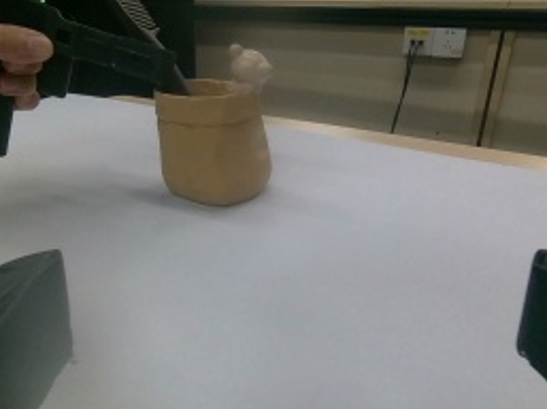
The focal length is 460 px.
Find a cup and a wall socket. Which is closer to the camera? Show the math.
Cup: at (216, 148), depth ≈ 31.6 cm
Wall socket: at (441, 39), depth ≈ 130.8 cm
Compare the depths: 31.6 < 130.8
Closer to the camera: cup
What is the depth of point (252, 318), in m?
0.23
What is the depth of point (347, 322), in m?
0.22
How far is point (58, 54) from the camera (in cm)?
29.9
